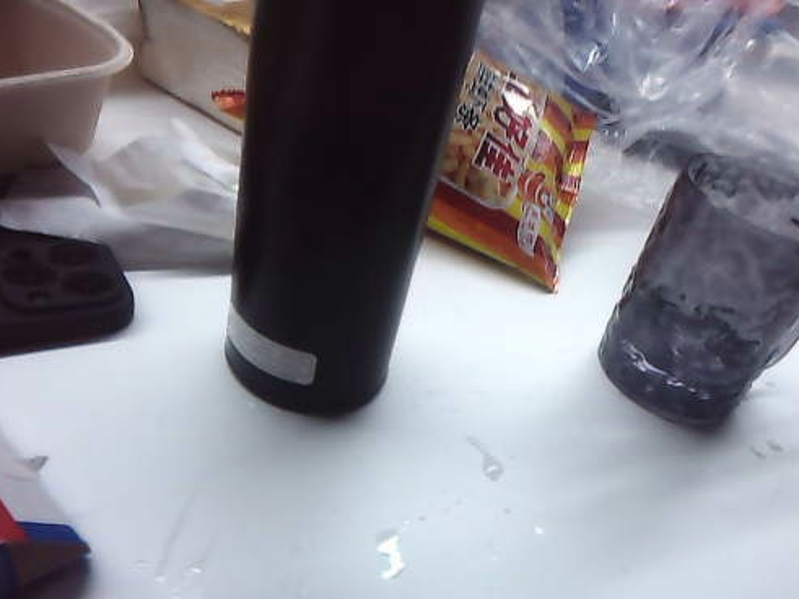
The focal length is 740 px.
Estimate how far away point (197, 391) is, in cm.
27.6
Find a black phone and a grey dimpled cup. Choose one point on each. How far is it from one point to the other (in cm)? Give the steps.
Black phone: at (15, 292), depth ≈ 27.1 cm
Grey dimpled cup: at (749, 253), depth ≈ 29.0 cm
Difference in the image plane ≈ 27.6 cm
Depth difference = 29.0 − 27.1 = 1.9 cm
Total distance = √(difference in the image plane² + depth difference²) = √(27.6² + 1.9²) = 27.7 cm
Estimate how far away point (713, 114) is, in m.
0.554
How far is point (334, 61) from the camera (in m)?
0.200
